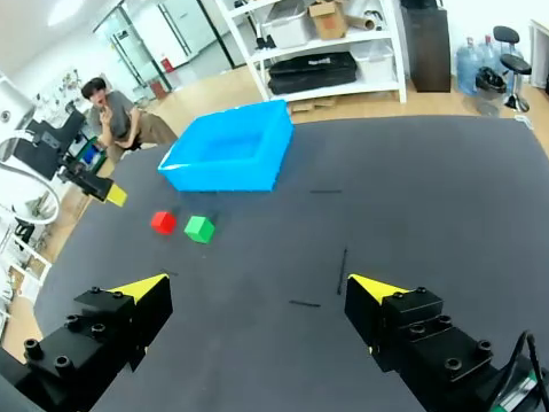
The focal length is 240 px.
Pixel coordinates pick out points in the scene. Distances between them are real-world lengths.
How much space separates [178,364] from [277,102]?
450mm

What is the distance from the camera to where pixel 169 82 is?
3597mm

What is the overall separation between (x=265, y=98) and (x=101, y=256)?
174.8 centimetres

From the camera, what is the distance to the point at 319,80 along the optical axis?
5.425 feet

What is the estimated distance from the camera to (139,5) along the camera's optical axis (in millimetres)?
2429

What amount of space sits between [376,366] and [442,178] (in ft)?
0.847

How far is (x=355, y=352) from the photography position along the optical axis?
20.3cm

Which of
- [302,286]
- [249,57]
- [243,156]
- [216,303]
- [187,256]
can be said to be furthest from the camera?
[249,57]

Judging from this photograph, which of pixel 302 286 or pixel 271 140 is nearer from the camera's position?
pixel 302 286

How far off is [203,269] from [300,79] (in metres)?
1.737

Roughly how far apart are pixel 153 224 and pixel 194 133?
0.722 ft

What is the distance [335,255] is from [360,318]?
0.192m

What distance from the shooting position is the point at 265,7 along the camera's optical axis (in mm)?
1503

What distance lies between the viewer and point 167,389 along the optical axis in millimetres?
228

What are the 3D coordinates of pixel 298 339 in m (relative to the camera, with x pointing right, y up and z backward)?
(0.027, -0.144, -0.234)

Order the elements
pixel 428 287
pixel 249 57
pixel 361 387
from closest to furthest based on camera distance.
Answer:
pixel 361 387
pixel 428 287
pixel 249 57

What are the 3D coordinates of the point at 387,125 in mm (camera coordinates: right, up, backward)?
(205, 142, -386)

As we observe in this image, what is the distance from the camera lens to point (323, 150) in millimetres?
405

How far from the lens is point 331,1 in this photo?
106.3cm

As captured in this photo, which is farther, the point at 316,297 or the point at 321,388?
the point at 316,297

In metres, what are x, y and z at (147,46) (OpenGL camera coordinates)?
(-2.172, 2.721, -3.075)

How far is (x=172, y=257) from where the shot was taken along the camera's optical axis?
1.230ft

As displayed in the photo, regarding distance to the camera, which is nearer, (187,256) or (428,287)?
(428,287)
